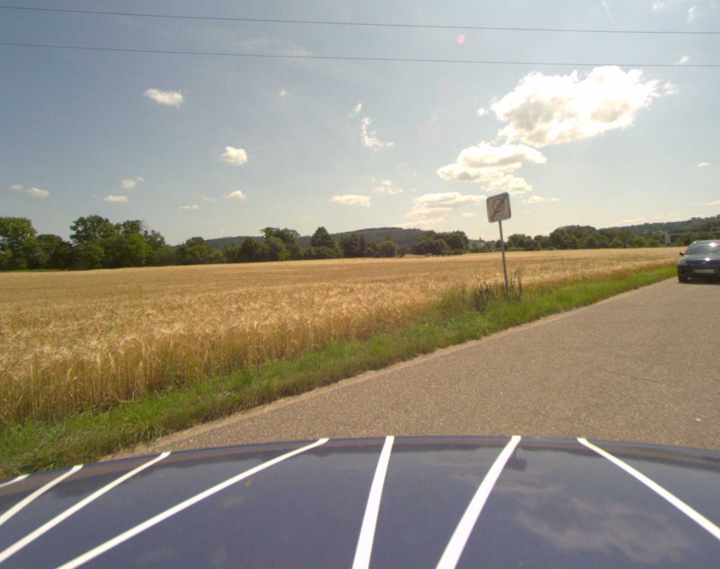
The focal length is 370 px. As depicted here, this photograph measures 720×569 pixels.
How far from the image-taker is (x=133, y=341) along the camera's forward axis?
583cm

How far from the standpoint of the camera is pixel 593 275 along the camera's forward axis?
45.2ft

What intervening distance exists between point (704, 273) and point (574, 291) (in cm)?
696

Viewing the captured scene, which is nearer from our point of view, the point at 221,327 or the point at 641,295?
the point at 221,327

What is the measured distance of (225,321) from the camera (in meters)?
7.32

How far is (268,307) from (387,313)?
2.58 m

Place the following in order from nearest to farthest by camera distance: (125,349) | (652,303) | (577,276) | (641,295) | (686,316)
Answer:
(125,349)
(686,316)
(652,303)
(641,295)
(577,276)

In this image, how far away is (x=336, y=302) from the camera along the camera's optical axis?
8955 millimetres

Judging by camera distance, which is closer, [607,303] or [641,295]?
[607,303]

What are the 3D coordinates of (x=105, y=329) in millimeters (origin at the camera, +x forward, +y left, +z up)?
(6601, 4132, -697)

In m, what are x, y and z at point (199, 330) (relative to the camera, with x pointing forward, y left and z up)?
(6.66, 2.66, -0.74)

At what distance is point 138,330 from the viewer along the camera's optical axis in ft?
21.1

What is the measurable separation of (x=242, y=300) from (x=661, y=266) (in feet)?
72.9

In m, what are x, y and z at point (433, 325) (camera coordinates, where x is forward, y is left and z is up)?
(7.66, -1.55, -0.82)

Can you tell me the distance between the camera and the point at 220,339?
5804 mm

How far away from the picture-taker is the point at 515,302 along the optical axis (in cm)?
910

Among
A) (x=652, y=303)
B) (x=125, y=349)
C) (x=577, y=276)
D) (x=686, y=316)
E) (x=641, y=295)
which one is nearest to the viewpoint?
(x=125, y=349)

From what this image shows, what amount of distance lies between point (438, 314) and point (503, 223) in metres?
2.81

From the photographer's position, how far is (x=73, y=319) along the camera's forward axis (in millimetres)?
7694

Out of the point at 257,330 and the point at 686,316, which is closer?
the point at 257,330

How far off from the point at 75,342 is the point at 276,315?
3.16 meters

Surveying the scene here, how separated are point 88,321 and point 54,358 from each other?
2.23 meters

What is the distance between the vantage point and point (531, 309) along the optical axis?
8512mm
